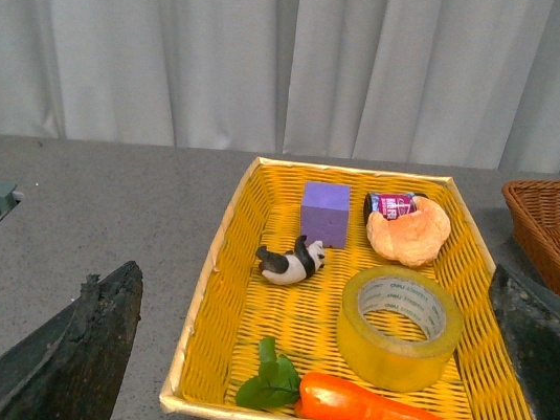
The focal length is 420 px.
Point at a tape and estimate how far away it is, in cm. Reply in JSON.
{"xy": [394, 363], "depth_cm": 34.5}
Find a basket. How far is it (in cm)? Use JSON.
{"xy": [236, 309], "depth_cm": 41.6}
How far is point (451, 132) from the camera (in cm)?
71.1
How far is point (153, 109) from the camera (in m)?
0.71
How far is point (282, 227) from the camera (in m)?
0.56
